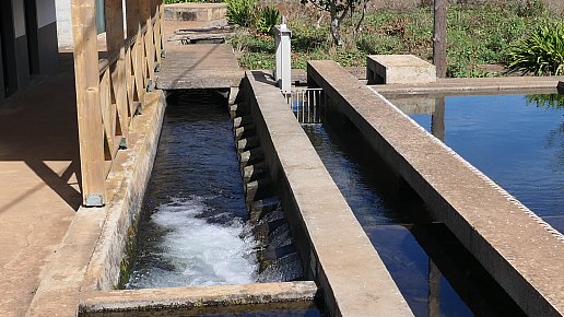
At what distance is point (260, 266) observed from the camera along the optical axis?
727 centimetres

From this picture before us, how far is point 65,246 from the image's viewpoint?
611 cm

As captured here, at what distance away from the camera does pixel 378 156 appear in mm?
10589

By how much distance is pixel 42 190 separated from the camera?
7.88 meters

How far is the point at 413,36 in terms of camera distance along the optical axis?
19075 millimetres

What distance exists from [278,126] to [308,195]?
3.16 m

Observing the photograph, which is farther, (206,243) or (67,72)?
(67,72)

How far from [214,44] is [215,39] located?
0.95 metres

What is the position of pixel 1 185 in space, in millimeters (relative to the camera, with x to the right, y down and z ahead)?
(-2385, 229, 8093)

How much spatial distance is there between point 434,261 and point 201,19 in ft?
62.7

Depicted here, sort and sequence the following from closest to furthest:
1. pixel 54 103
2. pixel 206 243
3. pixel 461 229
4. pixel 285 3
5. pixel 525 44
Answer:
pixel 461 229 → pixel 206 243 → pixel 54 103 → pixel 525 44 → pixel 285 3

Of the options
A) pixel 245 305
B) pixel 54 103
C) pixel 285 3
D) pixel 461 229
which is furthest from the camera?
pixel 285 3

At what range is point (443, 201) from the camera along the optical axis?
7.05 meters

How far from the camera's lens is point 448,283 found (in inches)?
257

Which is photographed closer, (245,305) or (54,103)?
(245,305)

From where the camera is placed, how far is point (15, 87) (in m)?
13.6

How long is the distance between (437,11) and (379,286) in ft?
35.7

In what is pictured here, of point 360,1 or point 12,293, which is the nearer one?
point 12,293

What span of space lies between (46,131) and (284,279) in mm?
4835

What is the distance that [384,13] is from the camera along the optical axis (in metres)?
22.6

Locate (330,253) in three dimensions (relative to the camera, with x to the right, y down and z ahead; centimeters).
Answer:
(30, 58, 571)

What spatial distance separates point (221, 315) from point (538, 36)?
12.0 meters

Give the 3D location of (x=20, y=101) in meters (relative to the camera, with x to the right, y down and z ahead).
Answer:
(-3.57, -0.78, 12.97)
